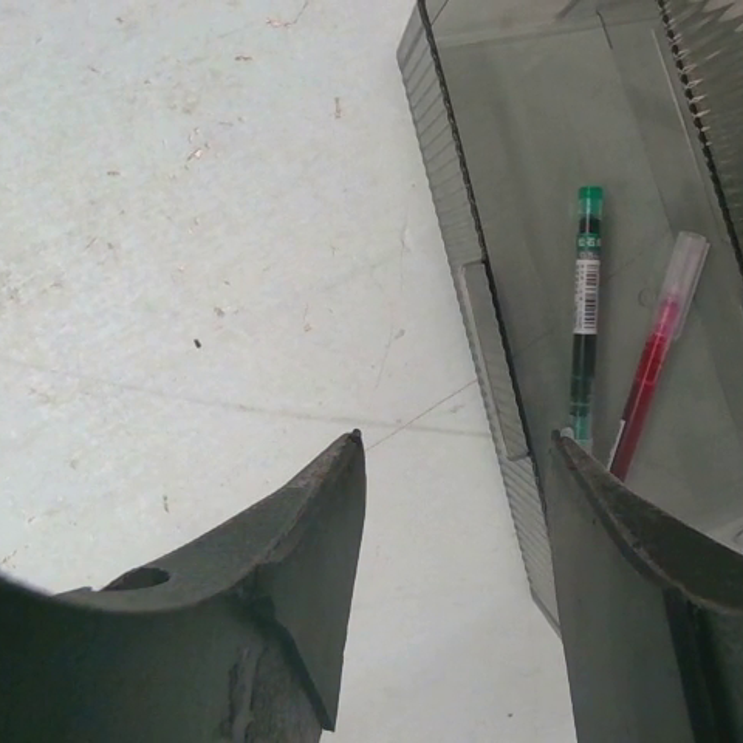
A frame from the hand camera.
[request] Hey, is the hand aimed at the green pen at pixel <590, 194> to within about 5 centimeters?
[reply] No
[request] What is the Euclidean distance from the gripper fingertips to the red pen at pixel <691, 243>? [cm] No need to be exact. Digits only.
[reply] 18
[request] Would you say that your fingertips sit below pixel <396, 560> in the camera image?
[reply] No
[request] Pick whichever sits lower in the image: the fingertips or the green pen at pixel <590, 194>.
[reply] The fingertips
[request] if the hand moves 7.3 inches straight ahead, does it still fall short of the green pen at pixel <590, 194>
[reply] No
